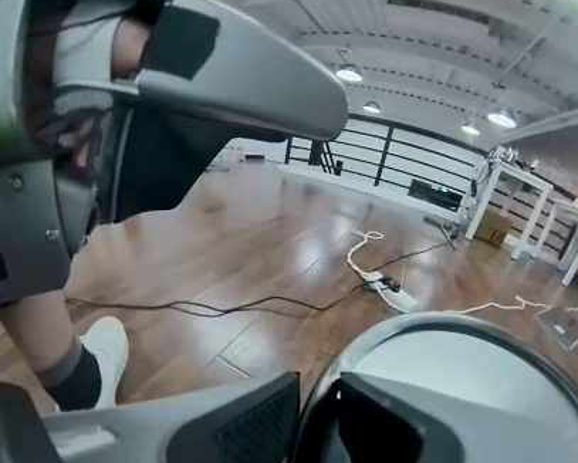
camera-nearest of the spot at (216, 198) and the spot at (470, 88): The spot at (216, 198).
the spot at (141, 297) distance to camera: 50.9 cm.
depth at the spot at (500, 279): 87.4 cm.
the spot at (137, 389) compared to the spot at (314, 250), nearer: The spot at (137, 389).
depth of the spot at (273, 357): 39.2 cm.
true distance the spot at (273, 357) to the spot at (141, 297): 39.2 cm.
